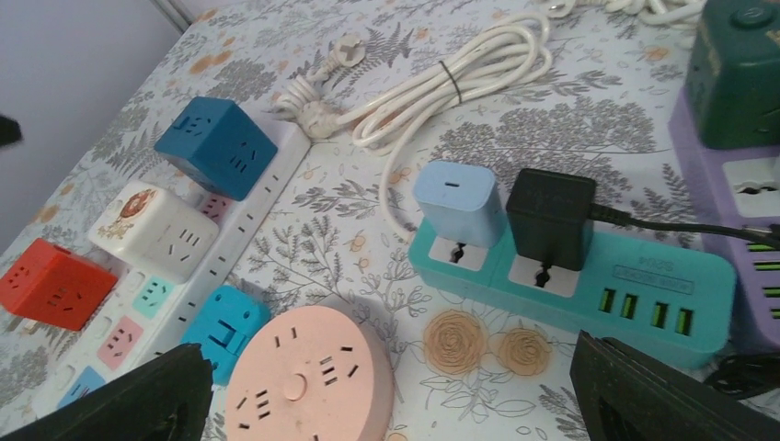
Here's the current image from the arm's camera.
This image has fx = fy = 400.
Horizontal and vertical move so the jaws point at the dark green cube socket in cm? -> Right 14.6cm, up 5.8cm.
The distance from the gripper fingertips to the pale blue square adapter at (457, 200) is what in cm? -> 12.0cm.
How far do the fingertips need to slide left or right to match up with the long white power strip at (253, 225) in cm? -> Left 12.9cm.
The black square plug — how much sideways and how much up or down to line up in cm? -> Right 6.4cm, up 0.1cm.
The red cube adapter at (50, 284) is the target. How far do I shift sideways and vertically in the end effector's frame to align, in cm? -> Left 30.8cm, down 12.4cm.
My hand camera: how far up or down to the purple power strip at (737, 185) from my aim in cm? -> Up 0.5cm.
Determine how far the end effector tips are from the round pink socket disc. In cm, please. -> 15.3cm.
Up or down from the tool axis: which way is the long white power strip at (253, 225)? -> Down.
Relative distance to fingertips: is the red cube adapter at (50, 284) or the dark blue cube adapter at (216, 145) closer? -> The dark blue cube adapter.
